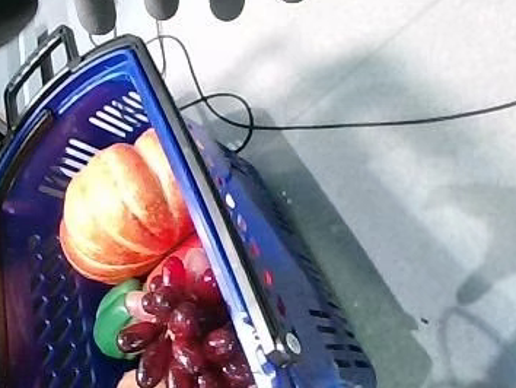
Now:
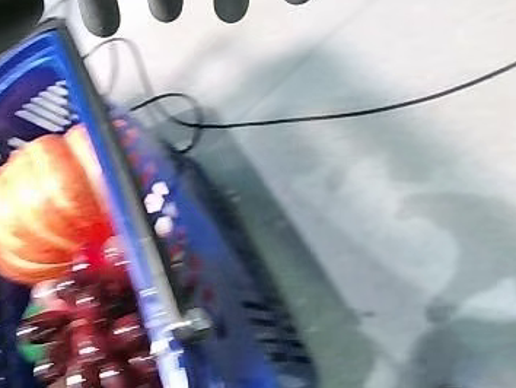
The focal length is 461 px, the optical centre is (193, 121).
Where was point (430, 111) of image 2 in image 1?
[496, 122]
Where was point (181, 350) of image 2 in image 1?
[274, 373]
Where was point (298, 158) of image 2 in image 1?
[353, 163]
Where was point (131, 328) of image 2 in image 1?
[220, 342]
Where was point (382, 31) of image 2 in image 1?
[443, 37]
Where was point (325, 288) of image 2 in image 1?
[381, 293]
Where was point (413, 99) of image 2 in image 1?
[477, 110]
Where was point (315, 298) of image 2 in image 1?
[370, 302]
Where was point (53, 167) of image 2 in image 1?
[127, 174]
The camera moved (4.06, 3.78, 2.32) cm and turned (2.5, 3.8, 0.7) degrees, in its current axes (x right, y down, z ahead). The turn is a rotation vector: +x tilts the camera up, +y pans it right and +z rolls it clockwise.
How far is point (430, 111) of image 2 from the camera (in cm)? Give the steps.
Same point in image 1: (496, 122)
Lens distortion: small
Corrected for the turn = (496, 122) rotated by (-2.5, -3.8, -0.7) degrees = (454, 138)
Shift in y = 138 − 111 = 27 px
Pixels from centre = 138 − 121 = 17 px
Depth = (focal length × move down − pixels from centre × move ahead) / shift = (461 × 3.78 − 17 × 2.32) / 27 = (1742.58 − 39.44) / 27 = 1703.14 / 27 = 63.1 cm
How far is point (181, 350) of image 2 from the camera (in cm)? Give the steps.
Same point in image 1: (274, 373)
Lens distortion: small
Corrected for the turn = (274, 373) rotated by (-2.5, -3.8, -0.7) degrees = (248, 396)
Shift in x = 248 − 181 = 67 px
Pixels from centre = 248 − 193 = 55 px
Depth = (focal length × move right − pixels from centre × move ahead) / shift = (461 × 4.06 − 55 × 2.32) / 67 = (1871.66 − 127.6) / 67 = 1744.06 / 67 = 26.0 cm
